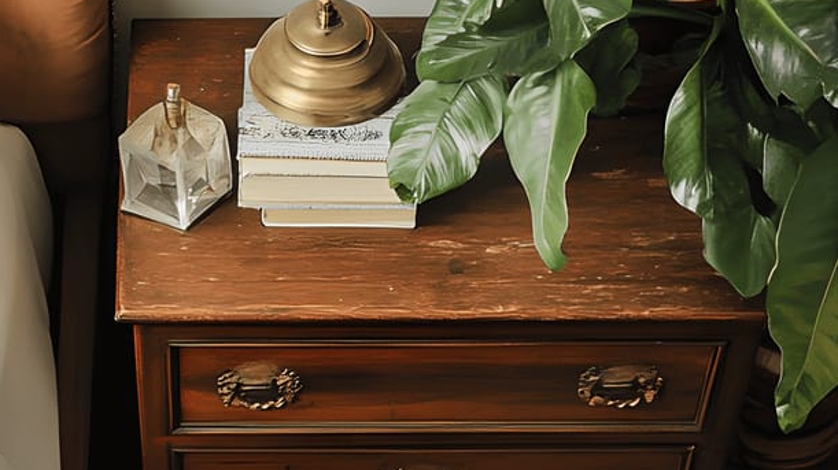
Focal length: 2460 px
Any idea how wide the glass perfume bottle is? I need it in meters. Round it. Tell me briefly.
Maybe 0.1m.
From the camera, how far is the wooden nightstand? I need it in meters. Round it. Tell me briefly.
Roughly 2.2m from the viewpoint.
